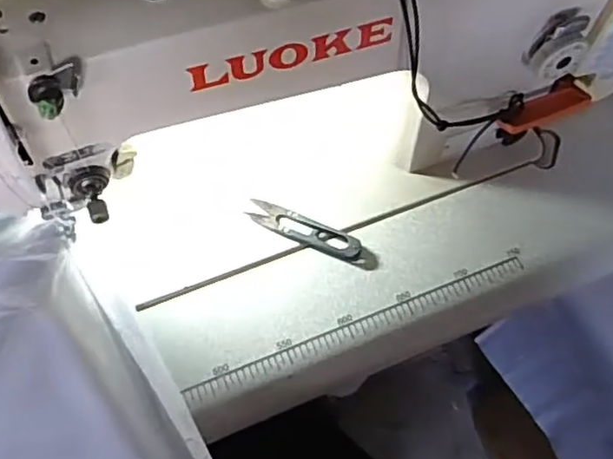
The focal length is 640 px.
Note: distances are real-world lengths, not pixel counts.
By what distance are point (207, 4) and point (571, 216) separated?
37.3 centimetres

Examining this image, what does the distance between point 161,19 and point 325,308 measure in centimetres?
25.4

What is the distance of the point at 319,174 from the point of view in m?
0.574

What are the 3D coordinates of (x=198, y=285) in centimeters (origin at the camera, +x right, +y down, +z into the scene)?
(-8.7, 4.4, 51.1)

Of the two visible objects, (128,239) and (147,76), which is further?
(128,239)

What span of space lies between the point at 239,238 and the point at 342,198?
9.9 centimetres

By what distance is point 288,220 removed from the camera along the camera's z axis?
538 mm

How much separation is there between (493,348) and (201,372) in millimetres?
532

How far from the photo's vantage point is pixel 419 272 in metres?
0.523

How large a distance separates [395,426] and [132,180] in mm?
866

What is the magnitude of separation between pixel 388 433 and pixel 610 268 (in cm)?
78.6

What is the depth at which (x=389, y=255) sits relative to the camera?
528 millimetres

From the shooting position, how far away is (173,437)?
44.9 cm

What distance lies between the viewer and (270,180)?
0.574 metres

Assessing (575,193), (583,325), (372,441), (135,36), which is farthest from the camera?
(372,441)

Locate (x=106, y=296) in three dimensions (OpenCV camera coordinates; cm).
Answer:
(-15.5, 5.1, 49.5)

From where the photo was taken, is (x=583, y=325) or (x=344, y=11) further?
(x=583, y=325)

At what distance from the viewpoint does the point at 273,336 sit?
19.44 inches

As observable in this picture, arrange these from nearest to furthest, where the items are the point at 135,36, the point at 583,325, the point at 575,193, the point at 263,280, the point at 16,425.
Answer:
the point at 135,36 < the point at 16,425 < the point at 263,280 < the point at 575,193 < the point at 583,325

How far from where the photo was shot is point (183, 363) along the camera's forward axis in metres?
0.481

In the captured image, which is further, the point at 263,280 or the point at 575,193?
the point at 575,193

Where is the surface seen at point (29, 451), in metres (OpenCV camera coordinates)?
(-0.190, 0.152, 0.440)

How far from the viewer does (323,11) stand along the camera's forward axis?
364mm
